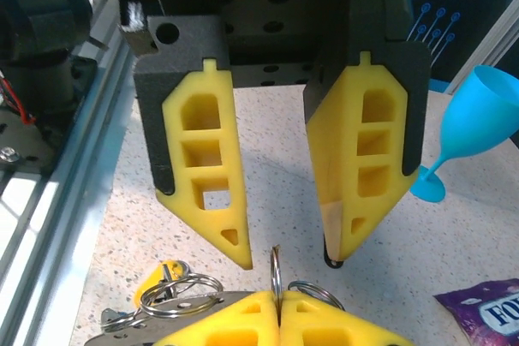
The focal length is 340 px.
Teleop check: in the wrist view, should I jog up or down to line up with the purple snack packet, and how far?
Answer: down: 196 mm
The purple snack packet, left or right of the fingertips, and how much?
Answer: right: 227 mm
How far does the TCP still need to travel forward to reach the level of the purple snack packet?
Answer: about 176 mm
